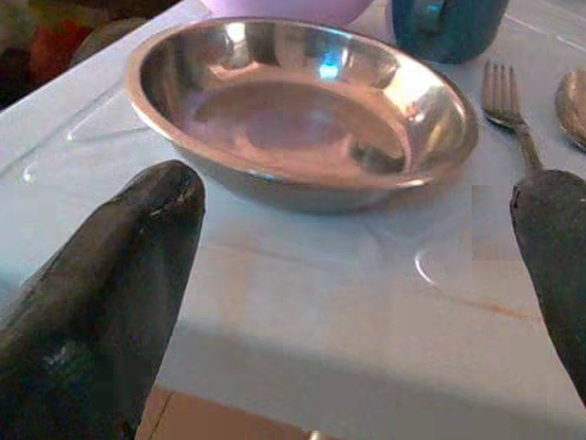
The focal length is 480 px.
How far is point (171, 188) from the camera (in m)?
0.085
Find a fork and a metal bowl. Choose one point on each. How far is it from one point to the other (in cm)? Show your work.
Fork: at (500, 100), depth ≈ 27.0 cm
Metal bowl: at (309, 118), depth ≈ 21.8 cm
Difference across the image ≈ 10.8 cm
Depth difference = 27.0 - 21.8 = 5.2 cm
Straight-line distance = √(difference across the image² + depth difference²) = √(10.8² + 5.2²) = 12.0 cm
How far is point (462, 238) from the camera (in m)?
0.170
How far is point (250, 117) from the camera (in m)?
0.211
